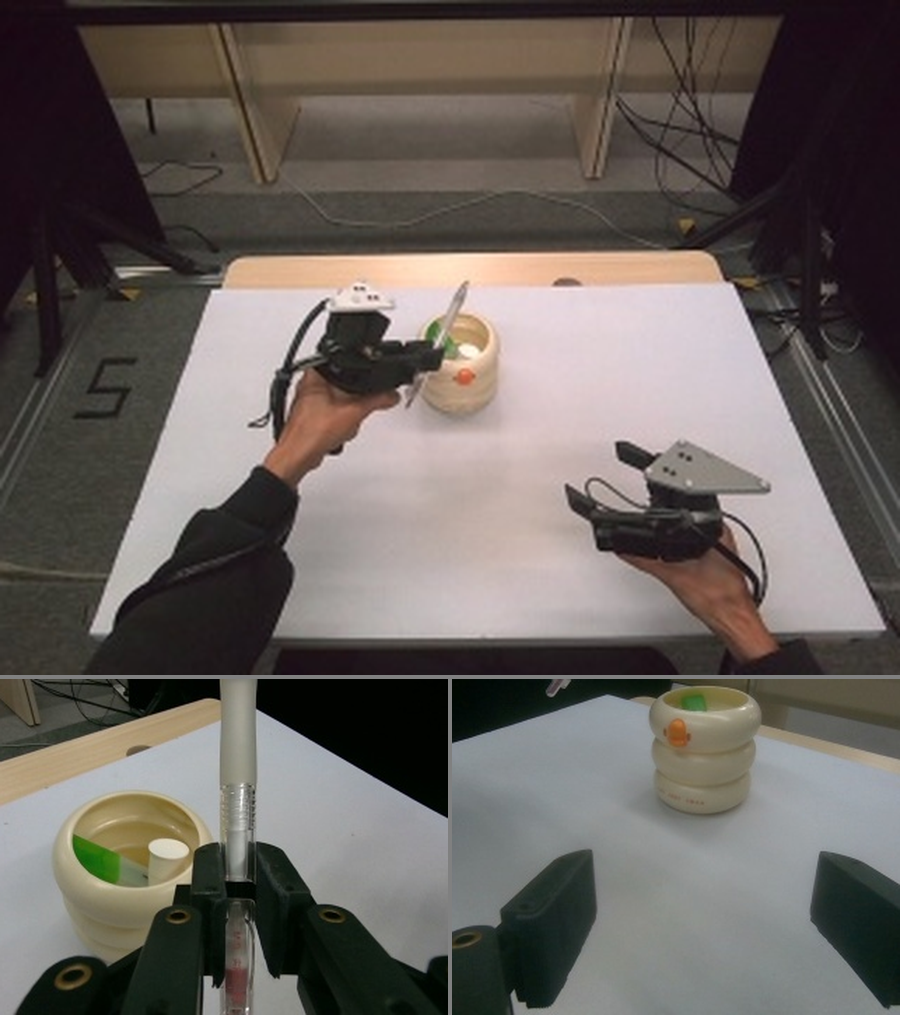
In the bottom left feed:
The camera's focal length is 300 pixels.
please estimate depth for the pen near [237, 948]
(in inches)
Depth: 3.3 inches.

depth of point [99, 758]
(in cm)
Roughly 41.8 centimeters from the viewpoint.

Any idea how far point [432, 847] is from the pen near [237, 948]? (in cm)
Straight line: 41.5 centimeters.

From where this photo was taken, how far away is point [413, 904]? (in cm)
Estimated at 33.5 centimeters.

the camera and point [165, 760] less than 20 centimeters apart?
no

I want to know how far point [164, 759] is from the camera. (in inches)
Depth: 16.1 inches.

